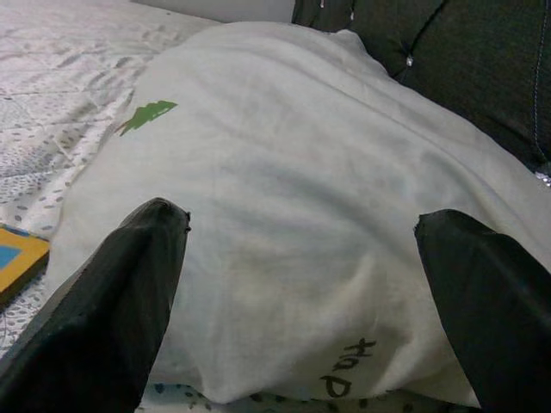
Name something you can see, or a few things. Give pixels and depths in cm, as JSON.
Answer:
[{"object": "pillow", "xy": [300, 171], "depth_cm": 19.7}]

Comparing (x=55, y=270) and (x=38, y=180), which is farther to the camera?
(x=38, y=180)

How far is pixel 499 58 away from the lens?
29.0 centimetres

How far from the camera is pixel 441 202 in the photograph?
18.3 cm

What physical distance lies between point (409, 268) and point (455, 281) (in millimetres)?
101

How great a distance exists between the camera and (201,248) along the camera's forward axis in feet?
0.615

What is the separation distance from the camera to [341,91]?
24.2 centimetres

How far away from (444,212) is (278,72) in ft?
0.673

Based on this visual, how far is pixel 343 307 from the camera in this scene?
0.184 meters

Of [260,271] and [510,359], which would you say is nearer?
[510,359]

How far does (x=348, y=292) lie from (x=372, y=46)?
47.7 cm

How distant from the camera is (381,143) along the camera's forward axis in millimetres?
204

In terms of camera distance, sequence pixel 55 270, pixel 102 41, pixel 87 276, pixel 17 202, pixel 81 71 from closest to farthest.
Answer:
pixel 87 276
pixel 55 270
pixel 17 202
pixel 81 71
pixel 102 41

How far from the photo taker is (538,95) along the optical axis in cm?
25.2

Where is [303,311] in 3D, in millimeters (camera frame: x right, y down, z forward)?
(14, 56, 184)

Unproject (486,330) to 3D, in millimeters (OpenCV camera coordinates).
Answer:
(43, 26, 72)

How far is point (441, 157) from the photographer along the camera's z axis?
7.70 inches

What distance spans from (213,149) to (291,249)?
0.258 ft
